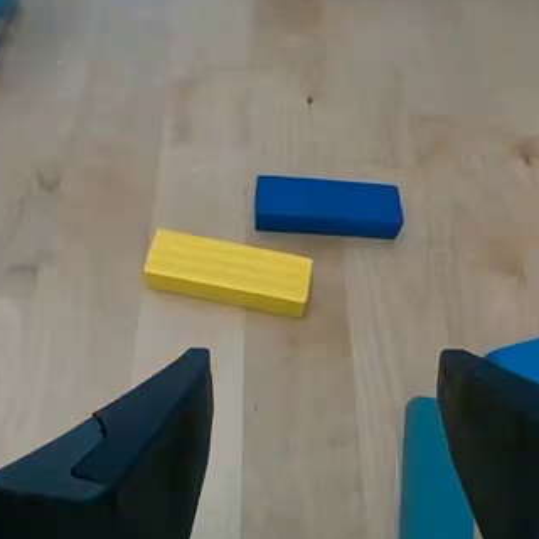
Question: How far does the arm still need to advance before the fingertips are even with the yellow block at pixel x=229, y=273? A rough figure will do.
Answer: I'd say 13 centimetres.

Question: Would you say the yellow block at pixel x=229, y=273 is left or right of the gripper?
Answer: Left, judging by the image.

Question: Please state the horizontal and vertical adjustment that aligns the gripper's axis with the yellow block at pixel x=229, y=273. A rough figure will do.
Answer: Move the gripper 3 centimetres left and 2 centimetres down.

